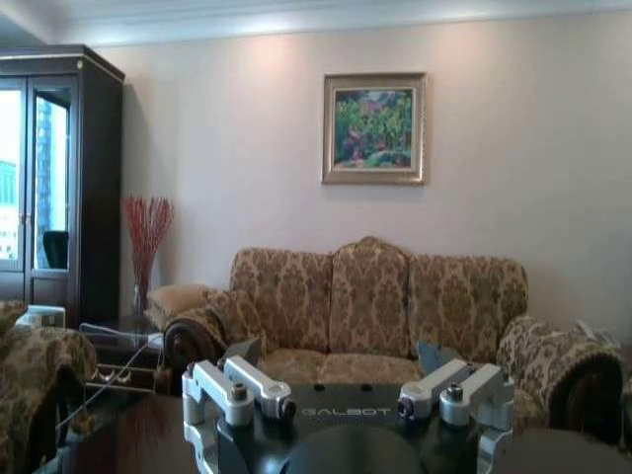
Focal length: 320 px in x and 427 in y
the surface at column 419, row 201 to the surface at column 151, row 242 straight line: 2.18 meters.
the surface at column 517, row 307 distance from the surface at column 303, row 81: 1.99 meters.
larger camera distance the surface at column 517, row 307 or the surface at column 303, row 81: The surface at column 303, row 81.
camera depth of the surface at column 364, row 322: 2.16 meters.
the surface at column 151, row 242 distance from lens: 2.66 meters.
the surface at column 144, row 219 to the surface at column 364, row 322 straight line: 1.91 meters.
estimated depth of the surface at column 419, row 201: 2.47 meters.
